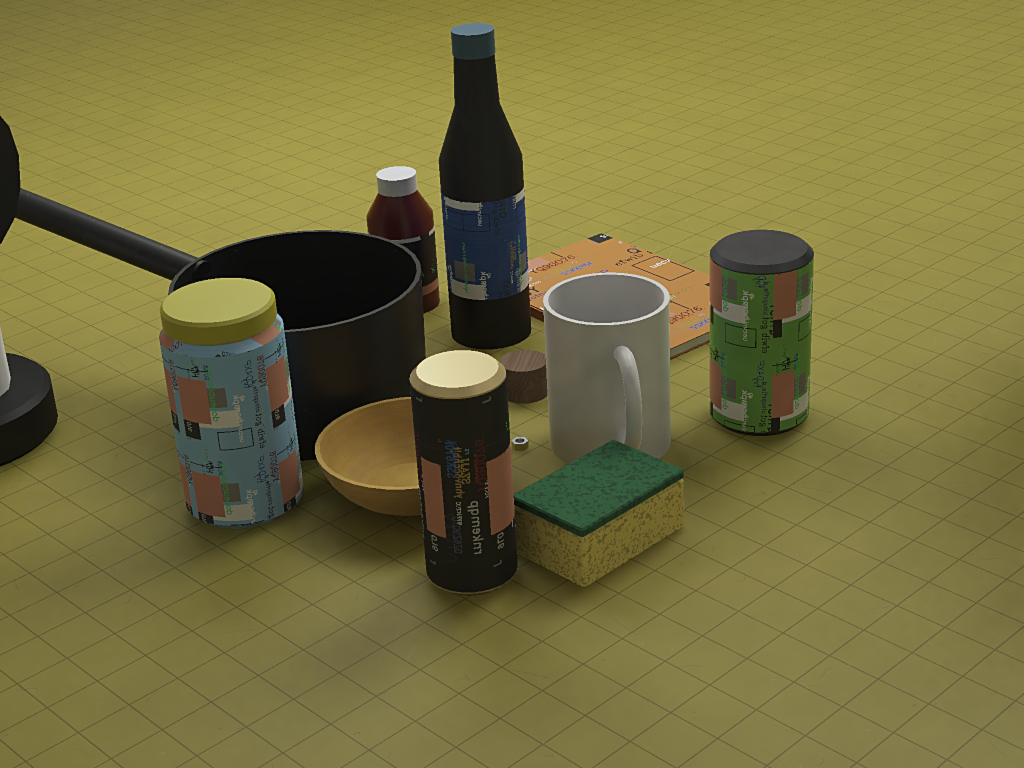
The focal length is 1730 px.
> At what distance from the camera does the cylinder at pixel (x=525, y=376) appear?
118.4 cm
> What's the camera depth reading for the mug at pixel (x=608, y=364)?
107.1 cm
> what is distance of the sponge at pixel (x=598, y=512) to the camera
98.5 cm
